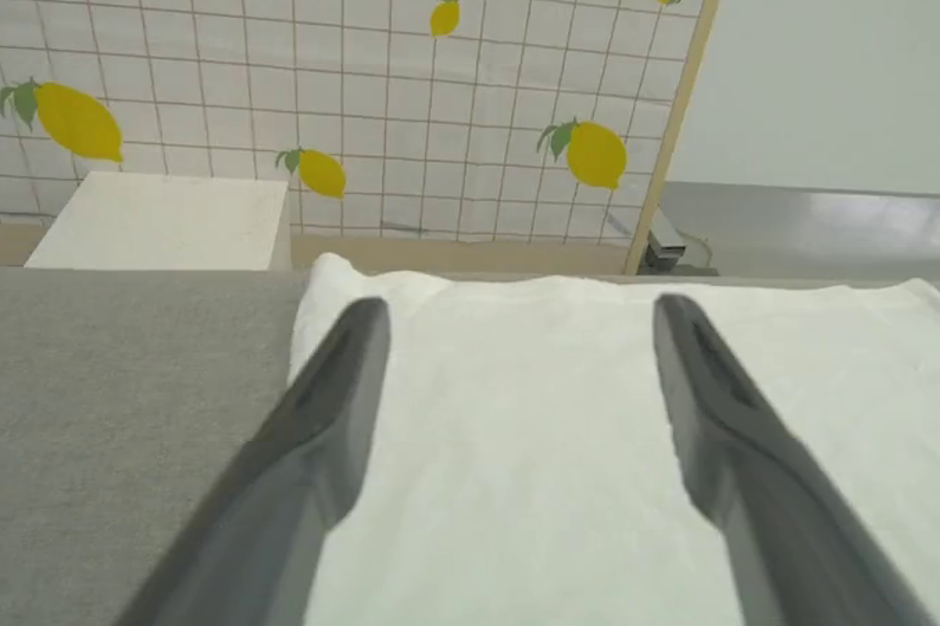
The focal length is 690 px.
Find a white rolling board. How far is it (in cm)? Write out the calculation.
Position in the image: (140, 222)
Endpoints: (56, 218), (287, 226)
Size in the image = √((287 - 56)² + (226 - 218)²) = 231 px
Actual size ≈ 23.5 cm
Distance = focal length × actual size / size in the image = 690 × 23.5 / 231 = 70.2 cm
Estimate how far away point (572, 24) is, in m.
0.756
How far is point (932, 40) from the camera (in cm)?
101.5
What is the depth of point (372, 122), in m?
0.792
